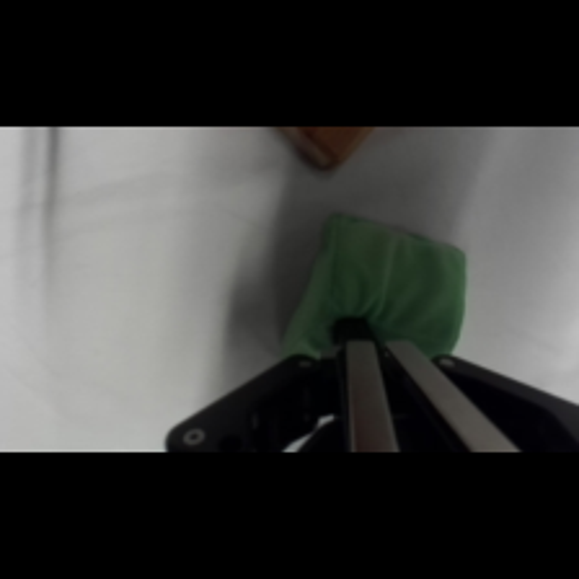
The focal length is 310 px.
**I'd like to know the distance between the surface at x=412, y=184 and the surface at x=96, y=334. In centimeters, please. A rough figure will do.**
20 centimeters

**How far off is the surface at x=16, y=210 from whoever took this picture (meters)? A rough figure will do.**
0.17 meters

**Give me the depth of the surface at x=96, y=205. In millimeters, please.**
167 millimeters

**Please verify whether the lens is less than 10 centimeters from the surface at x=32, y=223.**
No

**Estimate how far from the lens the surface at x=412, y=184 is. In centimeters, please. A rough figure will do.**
17 centimeters

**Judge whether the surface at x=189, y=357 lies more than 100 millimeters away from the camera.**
Yes

